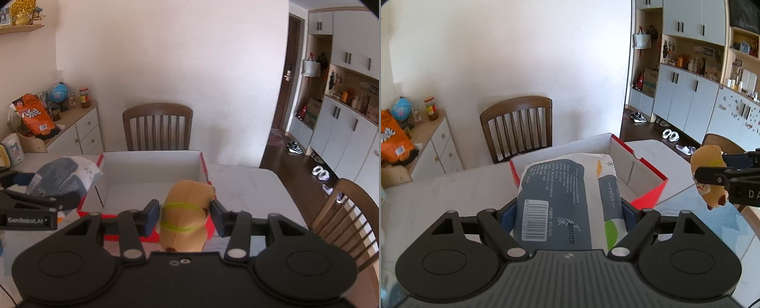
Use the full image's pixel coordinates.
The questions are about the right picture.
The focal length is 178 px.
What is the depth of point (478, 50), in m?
0.780
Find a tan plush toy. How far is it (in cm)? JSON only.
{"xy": [707, 157], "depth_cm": 16.1}
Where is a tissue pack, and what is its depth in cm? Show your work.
Position in the image: (568, 199)
Opposite edges: (516, 202), (621, 203)
Apparent size = √((621 − 516)² + (203 − 202)²) = 105 px
Actual size ≈ 7.9 cm
Distance = focal length × actual size ÷ apparent size = 178 × 7.9 ÷ 105 = 13.4 cm
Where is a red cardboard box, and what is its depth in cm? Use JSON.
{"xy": [646, 180], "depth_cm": 39.0}
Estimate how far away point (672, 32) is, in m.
1.605
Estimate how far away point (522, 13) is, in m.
0.735
